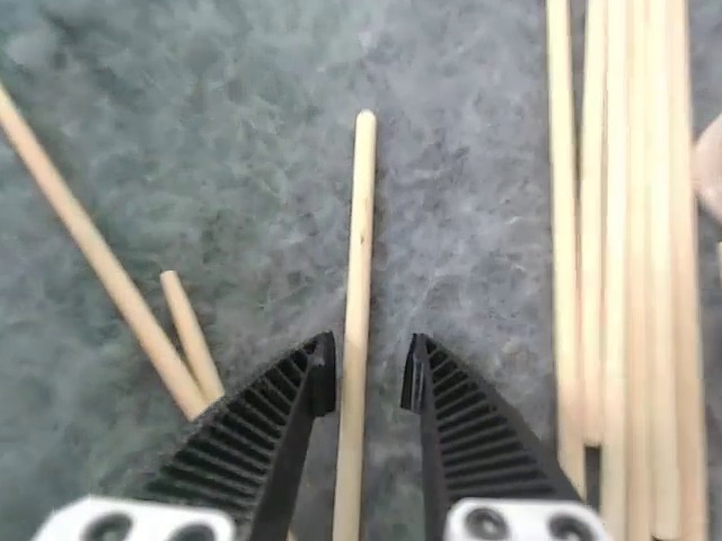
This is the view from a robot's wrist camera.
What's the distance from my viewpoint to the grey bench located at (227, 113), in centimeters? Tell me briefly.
About 15.1 cm.
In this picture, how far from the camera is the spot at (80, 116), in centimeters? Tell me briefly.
Looks like 15.2 cm.
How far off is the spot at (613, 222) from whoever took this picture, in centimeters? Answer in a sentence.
That's 13.8 cm.
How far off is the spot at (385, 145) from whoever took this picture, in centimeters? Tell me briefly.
Roughly 14.7 cm.
